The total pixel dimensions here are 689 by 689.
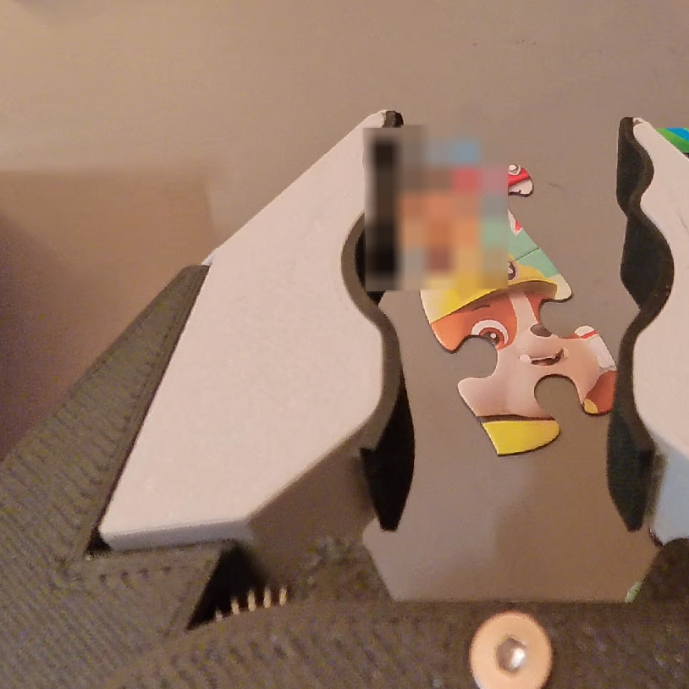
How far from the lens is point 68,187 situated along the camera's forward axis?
0.240 m

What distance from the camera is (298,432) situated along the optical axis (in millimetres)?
78

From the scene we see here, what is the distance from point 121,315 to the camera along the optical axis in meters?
0.215

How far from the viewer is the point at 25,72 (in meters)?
0.269

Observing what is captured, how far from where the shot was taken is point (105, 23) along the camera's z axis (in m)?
0.285

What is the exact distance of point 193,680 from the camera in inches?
2.36

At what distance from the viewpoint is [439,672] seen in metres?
0.055
